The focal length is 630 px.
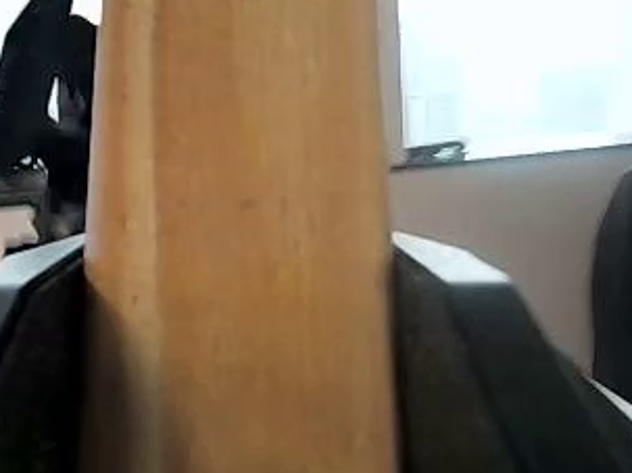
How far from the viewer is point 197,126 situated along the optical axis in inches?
3.24

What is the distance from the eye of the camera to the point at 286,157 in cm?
8.3

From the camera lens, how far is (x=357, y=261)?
0.083m

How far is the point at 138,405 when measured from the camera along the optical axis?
0.249 ft

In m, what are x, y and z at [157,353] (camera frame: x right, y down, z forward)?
(-0.020, 0.014, 0.077)

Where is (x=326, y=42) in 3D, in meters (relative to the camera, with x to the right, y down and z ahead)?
(0.001, -0.027, 0.086)

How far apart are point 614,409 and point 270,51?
5.8 centimetres

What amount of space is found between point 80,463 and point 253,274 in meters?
0.032

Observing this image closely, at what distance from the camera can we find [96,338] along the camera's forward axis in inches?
3.09

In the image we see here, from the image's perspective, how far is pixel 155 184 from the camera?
0.264 feet

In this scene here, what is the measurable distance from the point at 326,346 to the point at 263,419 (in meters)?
0.012

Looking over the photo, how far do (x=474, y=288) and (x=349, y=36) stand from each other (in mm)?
39

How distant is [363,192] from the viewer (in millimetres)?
85

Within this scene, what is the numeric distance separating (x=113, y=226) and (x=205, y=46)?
2.7cm

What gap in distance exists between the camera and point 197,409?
76mm

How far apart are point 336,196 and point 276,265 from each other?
1.2 centimetres

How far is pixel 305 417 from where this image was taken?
7.8cm

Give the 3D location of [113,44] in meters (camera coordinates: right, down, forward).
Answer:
(-0.028, -0.026, 0.084)
